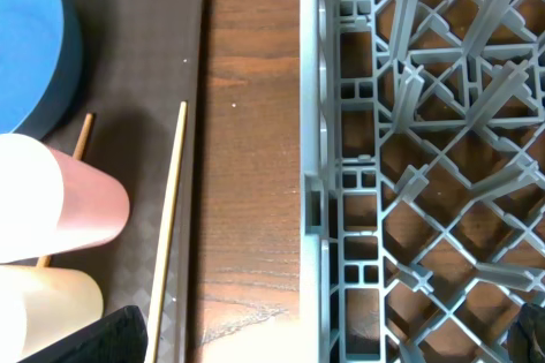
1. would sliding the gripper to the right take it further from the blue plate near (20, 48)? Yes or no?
yes
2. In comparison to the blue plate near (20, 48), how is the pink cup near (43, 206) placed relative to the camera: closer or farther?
closer
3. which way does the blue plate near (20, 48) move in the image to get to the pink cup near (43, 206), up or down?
down
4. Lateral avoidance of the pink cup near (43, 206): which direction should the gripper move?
right
